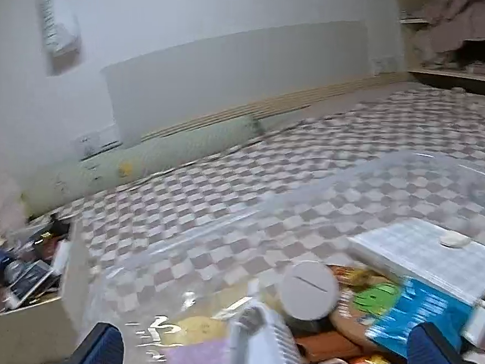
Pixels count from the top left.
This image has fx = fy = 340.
Is the strip of image to the left of the cream box at (x=16, y=330) wider than the strip to its right?
Answer:
No
Would it be a mistake to describe the blue packet at (x=421, y=314) as being to the right of the white round cap at (x=310, y=288) in this photo?
Answer:
No
Which way would a fan aimed from the checked notebook at (x=432, y=256) at the white round cap at (x=310, y=288) push the air, left or right as seen by the camera?
Answer:
Left
Would you be wrong to say the bolster pillow at (x=154, y=158) is in neither the centre nor the right of the picture?
Answer:
No
